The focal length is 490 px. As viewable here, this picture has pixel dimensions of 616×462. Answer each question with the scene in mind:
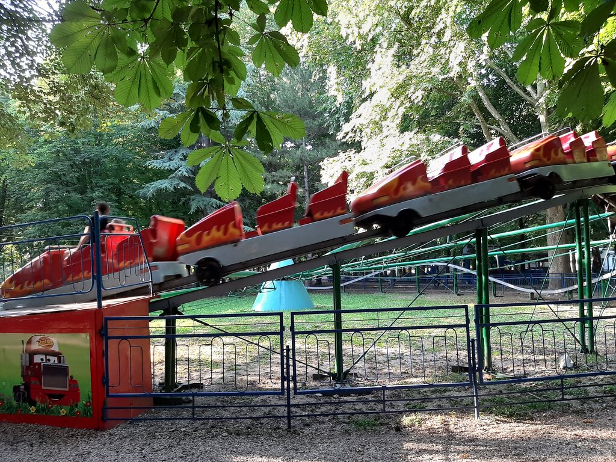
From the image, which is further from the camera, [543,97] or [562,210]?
[562,210]

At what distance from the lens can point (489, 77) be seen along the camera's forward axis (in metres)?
18.1

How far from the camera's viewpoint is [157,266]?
6363 mm

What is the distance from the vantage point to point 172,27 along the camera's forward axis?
180cm

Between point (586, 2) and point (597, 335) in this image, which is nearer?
point (586, 2)

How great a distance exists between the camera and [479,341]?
506cm

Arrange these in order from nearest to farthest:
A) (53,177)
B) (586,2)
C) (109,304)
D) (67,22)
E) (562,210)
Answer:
(67,22)
(586,2)
(109,304)
(562,210)
(53,177)

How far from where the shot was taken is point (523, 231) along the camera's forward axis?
30.4 ft

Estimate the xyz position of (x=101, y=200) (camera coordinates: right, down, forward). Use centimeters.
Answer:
(-977, -147, 2300)

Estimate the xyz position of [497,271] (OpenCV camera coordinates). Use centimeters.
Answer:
(1035, 221, 2645)

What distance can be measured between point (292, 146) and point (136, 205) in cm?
937

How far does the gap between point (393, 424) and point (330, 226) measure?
8.10ft

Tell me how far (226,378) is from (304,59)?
16.0 metres

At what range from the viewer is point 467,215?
701cm

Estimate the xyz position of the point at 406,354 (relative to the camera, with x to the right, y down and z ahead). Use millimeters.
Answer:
(1724, 2144, 8453)

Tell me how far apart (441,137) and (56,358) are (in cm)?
1282

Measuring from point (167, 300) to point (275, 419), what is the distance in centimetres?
197

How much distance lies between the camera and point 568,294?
16.8 m

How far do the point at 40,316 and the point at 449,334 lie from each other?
26.7 feet

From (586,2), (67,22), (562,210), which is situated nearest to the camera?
(67,22)

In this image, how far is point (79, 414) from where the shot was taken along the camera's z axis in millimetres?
5004

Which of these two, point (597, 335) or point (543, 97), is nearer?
point (597, 335)

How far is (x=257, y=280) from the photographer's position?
6.12m
